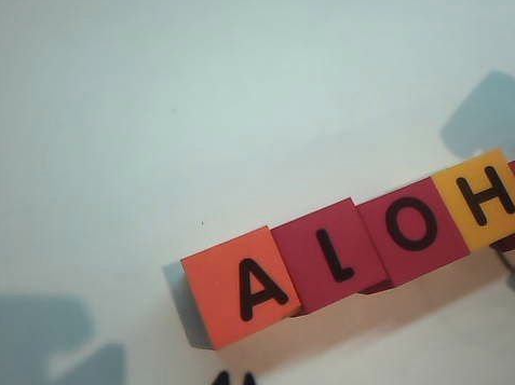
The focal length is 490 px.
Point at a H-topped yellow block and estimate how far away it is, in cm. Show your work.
Pixel: (485, 200)
Opposite edges: (466, 161), (503, 235)
Span in pixels = √((503 - 466)² + (235 - 161)²) = 83 px
Physical span ≈ 5.0 cm
Distance from the camera = focal length · physical span / span in pixels = 490 · 5.0 / 83 = 29.5 cm
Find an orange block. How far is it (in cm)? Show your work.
Pixel: (243, 289)
Opposite edges: (197, 304), (285, 269)
Span in pixels = √((285 - 197)² + (304 - 269)²) = 95 px
Physical span ≈ 5.1 cm
Distance from the camera = focal length · physical span / span in pixels = 490 · 5.1 / 95 = 26.3 cm
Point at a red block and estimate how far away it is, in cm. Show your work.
Pixel: (327, 249)
Opposite edges: (310, 214), (344, 296)
Span in pixels = √((344 - 310)² + (296 - 214)²) = 89 px
Physical span ≈ 4.9 cm
Distance from the camera = focal length · physical span / span in pixels = 490 · 4.9 / 89 = 27.0 cm
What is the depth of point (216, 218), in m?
0.326
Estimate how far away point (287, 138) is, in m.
0.350
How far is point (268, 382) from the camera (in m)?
0.301
